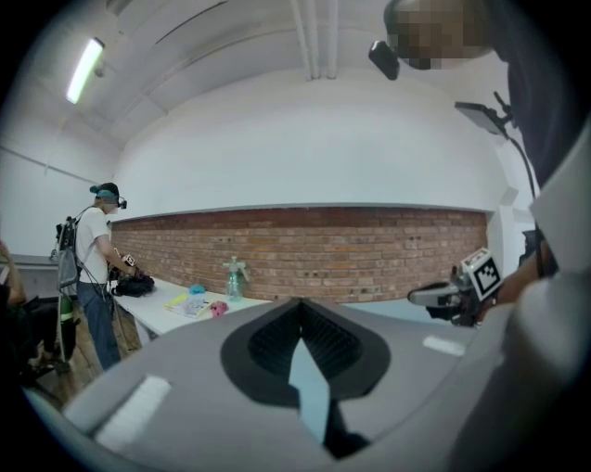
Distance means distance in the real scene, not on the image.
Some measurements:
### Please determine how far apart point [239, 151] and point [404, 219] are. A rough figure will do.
129 centimetres

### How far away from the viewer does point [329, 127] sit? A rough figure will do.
83 centimetres

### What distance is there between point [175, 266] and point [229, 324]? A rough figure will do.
143 centimetres

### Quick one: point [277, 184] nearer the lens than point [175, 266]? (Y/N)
Y

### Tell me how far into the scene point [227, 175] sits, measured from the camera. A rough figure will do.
89 centimetres

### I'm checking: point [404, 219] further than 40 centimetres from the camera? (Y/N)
Y

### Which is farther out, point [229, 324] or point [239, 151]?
point [239, 151]

